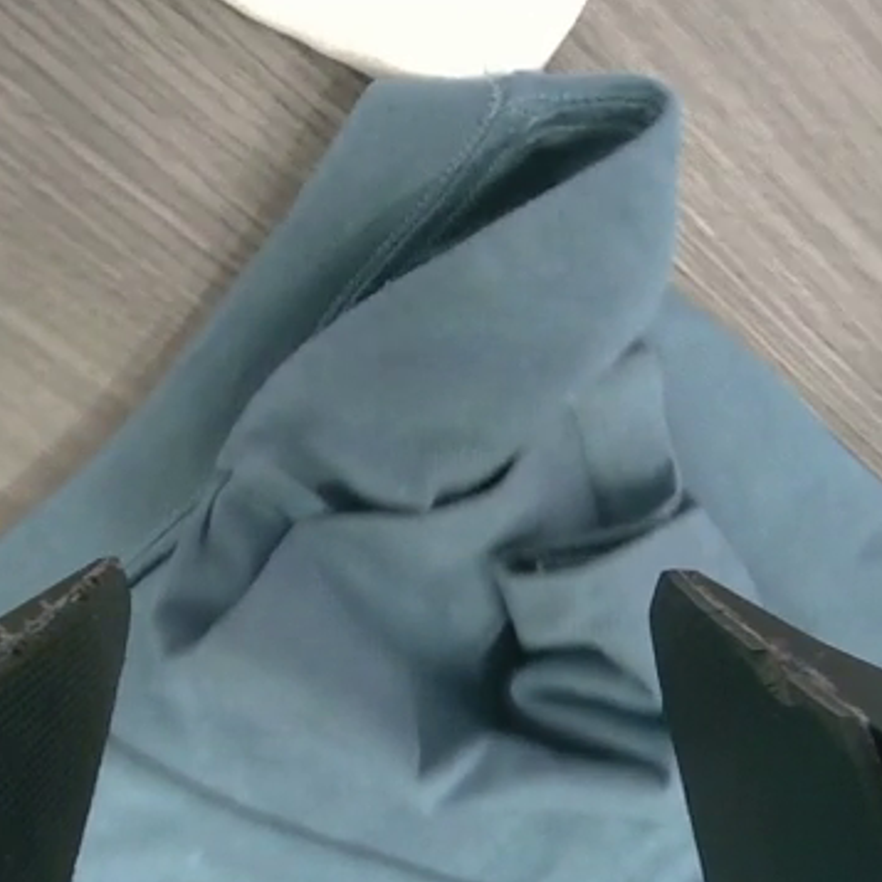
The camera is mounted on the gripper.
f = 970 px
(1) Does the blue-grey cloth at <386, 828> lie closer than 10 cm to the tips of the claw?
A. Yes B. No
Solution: B
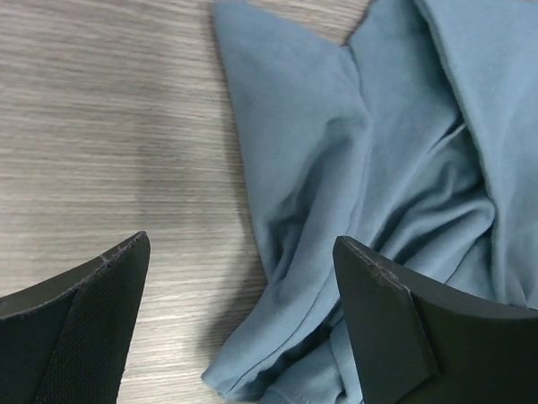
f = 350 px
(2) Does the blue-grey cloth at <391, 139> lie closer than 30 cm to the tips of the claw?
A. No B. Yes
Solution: B
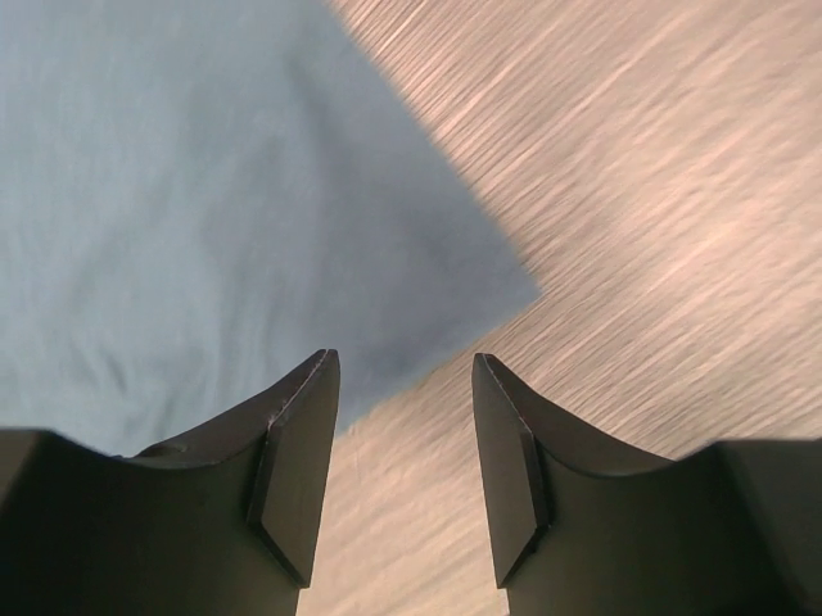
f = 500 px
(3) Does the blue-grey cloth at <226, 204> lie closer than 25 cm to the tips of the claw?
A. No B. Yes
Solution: B
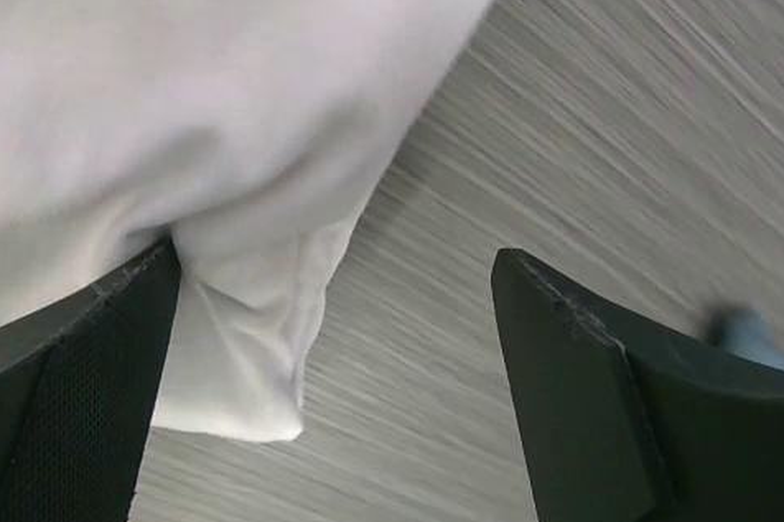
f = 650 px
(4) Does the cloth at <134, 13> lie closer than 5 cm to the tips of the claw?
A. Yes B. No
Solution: B
